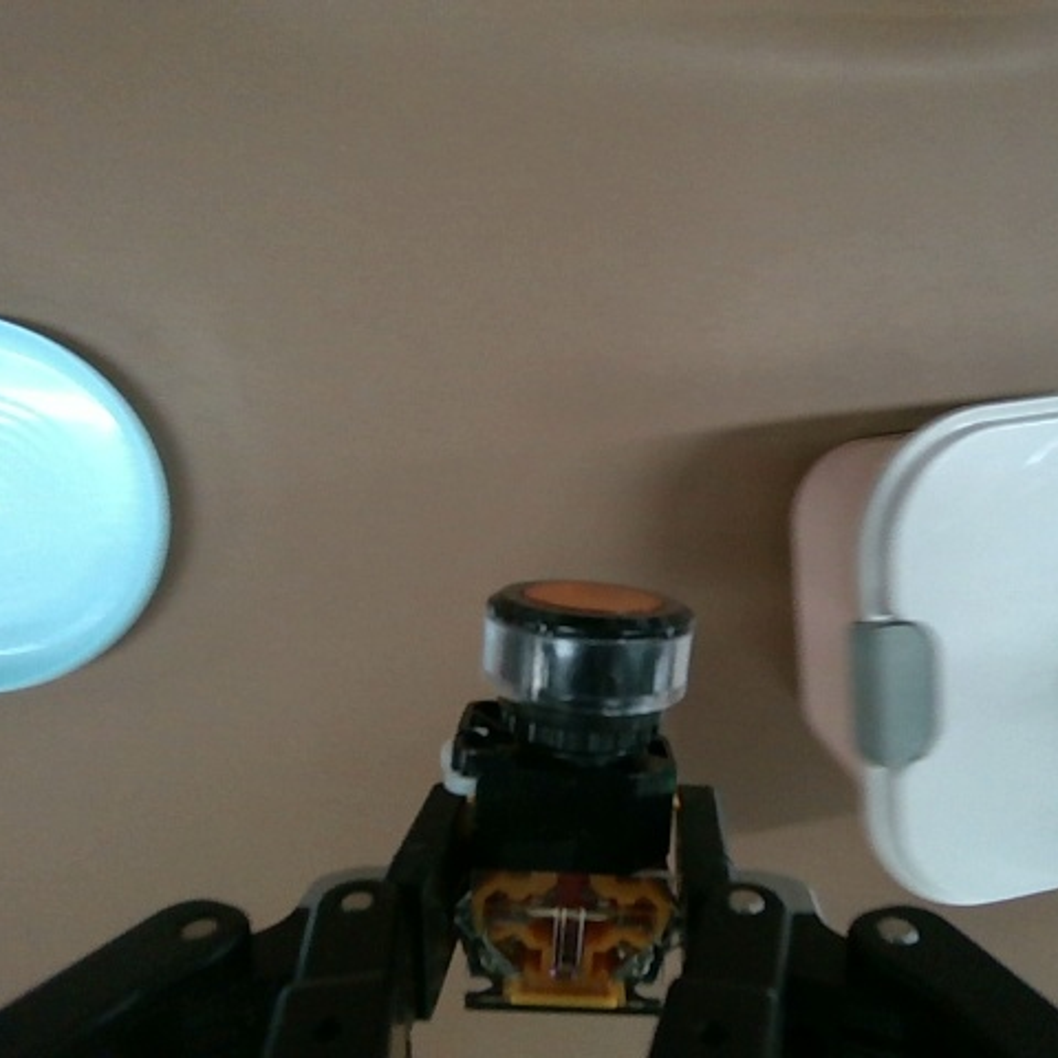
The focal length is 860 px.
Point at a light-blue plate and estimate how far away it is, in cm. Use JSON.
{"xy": [40, 516], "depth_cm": 42.0}
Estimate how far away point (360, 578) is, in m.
0.467
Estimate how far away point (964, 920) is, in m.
0.595
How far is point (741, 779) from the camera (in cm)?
53.7
